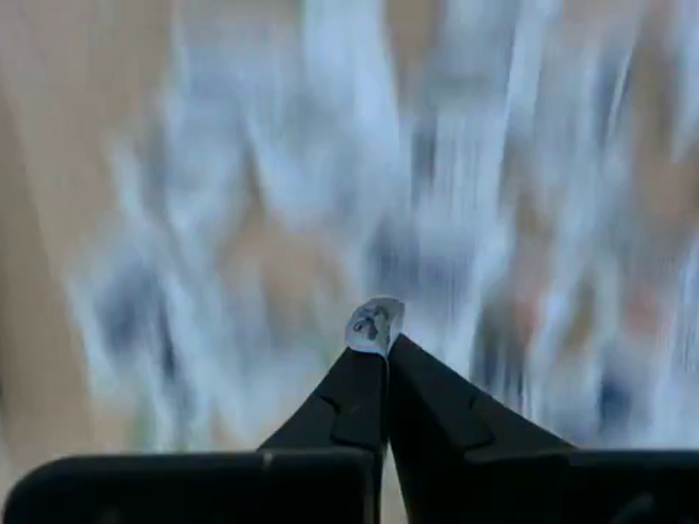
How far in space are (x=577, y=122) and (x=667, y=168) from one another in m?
0.035

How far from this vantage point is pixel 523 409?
0.166m

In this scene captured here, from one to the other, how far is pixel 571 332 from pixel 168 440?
6.46 inches

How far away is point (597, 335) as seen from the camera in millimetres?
170

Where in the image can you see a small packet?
[373, 320]

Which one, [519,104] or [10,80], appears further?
[10,80]

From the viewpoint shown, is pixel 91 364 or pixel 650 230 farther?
pixel 91 364

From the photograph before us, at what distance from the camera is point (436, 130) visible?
17.4 cm

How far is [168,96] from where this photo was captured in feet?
0.638

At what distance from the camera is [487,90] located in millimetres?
171

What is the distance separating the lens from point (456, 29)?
17.5 centimetres

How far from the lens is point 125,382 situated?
196 millimetres

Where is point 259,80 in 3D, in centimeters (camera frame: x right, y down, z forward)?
(-3.5, -7.1, 18.3)

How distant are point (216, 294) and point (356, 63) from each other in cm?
10.5

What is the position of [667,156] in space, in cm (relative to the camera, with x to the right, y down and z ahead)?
(11.1, -3.7, 16.8)

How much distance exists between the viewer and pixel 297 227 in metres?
0.186

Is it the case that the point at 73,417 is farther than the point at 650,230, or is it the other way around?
the point at 73,417

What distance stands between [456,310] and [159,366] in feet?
0.399
